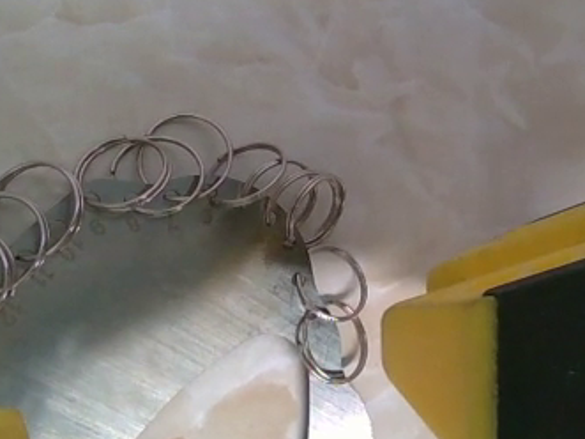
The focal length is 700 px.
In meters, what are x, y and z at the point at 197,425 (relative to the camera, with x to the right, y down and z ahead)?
(-0.024, 0.052, 0.180)

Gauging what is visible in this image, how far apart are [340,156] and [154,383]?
0.083 metres

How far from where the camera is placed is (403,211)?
0.706ft

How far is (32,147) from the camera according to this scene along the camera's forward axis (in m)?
0.173

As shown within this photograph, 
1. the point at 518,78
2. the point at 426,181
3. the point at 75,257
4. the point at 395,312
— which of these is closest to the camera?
the point at 395,312

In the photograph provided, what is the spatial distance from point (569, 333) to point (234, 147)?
0.365 feet

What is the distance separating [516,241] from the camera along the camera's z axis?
0.177m

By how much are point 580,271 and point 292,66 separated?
0.396 ft

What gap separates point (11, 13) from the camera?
17.5 cm

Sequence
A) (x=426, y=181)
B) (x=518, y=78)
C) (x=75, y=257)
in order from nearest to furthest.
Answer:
1. (x=75, y=257)
2. (x=426, y=181)
3. (x=518, y=78)

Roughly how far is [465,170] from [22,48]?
0.137m

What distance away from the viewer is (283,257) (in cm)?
19.6

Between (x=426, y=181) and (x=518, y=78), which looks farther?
(x=518, y=78)

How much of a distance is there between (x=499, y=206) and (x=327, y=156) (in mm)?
66

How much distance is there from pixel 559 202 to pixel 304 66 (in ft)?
0.352

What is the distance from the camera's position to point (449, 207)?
0.223 m

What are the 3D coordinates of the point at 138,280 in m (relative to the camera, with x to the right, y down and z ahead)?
(-0.038, 0.015, 0.179)

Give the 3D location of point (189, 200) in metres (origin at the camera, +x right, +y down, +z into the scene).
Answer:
(-0.027, -0.005, 0.187)

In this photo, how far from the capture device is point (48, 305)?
0.556ft

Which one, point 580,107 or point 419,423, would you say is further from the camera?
point 580,107

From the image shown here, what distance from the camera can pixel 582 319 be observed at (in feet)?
0.356

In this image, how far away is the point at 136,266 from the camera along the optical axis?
17.9 centimetres

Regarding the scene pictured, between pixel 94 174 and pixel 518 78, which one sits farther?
pixel 518 78
